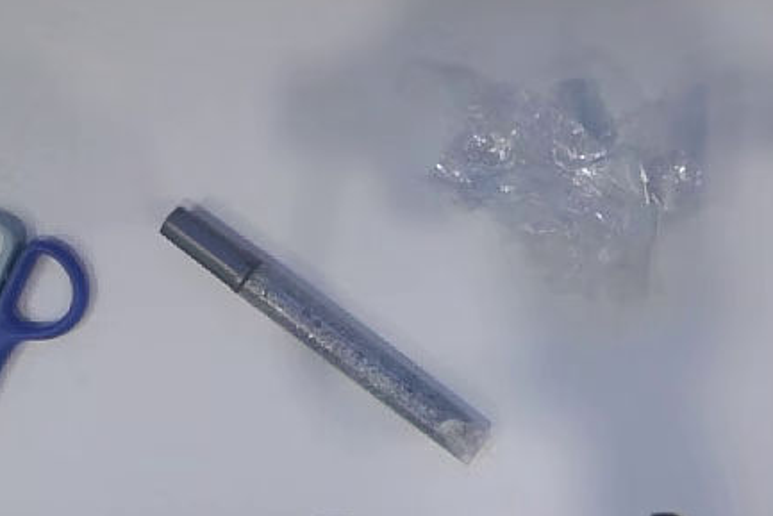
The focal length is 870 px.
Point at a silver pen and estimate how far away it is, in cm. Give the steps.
Pixel: (252, 275)
Edges: (172, 213), (483, 445)
Apparent size = √((483 - 172)² + (445 - 213)²) = 388 px
Real size ≈ 13.0 cm
Distance from the camera = focal length × real size / apparent size = 870 × 13.0 / 388 = 29.1 cm
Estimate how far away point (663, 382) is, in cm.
30.8
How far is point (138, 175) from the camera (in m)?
0.301
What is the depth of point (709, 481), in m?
0.313
